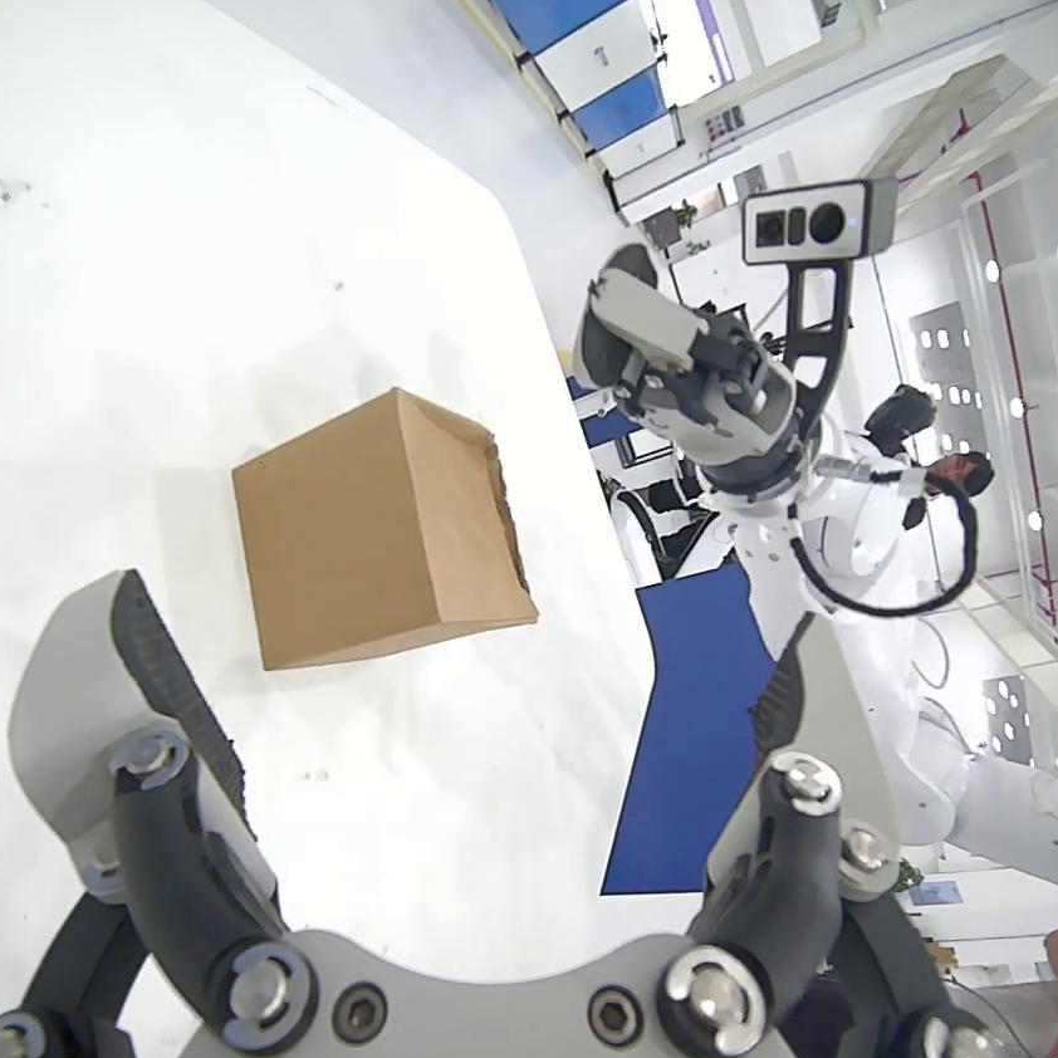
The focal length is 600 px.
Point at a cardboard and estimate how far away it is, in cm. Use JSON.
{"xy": [381, 540], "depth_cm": 20.3}
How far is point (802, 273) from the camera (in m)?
0.30
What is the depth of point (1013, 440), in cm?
569.1
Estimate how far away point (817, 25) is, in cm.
454.9
